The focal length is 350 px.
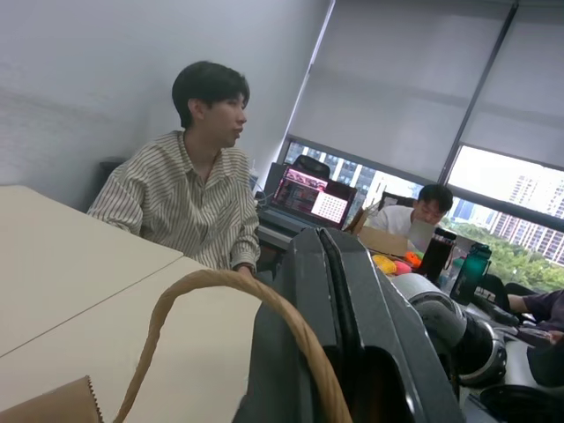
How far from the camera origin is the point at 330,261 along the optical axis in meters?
0.077

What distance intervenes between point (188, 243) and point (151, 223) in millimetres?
133

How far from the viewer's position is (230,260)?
1186 mm

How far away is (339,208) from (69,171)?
3.224ft

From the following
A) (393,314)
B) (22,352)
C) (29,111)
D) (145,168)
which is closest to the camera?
(393,314)

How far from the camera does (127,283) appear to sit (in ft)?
1.738

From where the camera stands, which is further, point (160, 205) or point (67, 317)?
point (160, 205)

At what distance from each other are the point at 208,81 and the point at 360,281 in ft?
3.167

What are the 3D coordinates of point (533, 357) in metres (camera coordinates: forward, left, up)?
(0.339, -0.251, -0.140)

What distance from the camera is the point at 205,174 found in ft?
3.595

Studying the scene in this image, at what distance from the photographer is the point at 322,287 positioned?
0.068m

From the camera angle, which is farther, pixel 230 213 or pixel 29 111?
pixel 230 213

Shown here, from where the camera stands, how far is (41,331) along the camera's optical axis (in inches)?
14.66

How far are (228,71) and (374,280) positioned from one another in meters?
0.987

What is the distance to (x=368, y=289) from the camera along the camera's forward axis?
0.068 m

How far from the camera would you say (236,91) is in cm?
96.1

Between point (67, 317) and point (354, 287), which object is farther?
point (67, 317)

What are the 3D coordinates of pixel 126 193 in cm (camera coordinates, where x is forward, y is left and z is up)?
(98.5, 43.0, 6.0)

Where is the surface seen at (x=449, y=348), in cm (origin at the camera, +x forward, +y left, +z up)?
(33.4, -16.5, -12.9)

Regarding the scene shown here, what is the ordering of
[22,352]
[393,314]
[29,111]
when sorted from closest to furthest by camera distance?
[393,314] < [22,352] < [29,111]

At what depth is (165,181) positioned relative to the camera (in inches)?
41.30

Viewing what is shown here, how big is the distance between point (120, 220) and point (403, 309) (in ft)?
3.138

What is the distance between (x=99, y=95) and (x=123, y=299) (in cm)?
67.9
